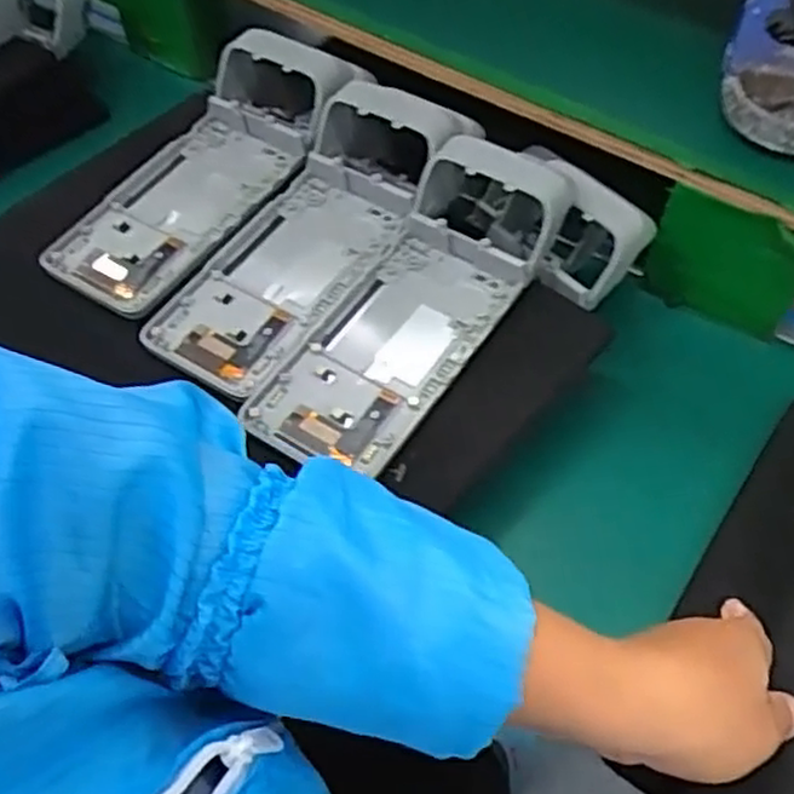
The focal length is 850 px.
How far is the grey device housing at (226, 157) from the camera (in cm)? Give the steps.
Opposite edges: (316, 47), (91, 299)
True span ≈ 20.5 cm
Apparent span = sqrt((316 - 91)^2 + (299 - 47)^2) = 338 px
Depth = focal length * true span / apparent span = 850 * 20.5 / 338 = 51.6 cm
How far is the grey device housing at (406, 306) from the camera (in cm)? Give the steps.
Opposite edges: (533, 154), (298, 461)
True span ≈ 20.1 cm
Apparent span = sqrt((533 - 298)^2 + (461 - 154)^2) = 387 px
Depth = focal length * true span / apparent span = 850 * 20.1 / 387 = 44.1 cm
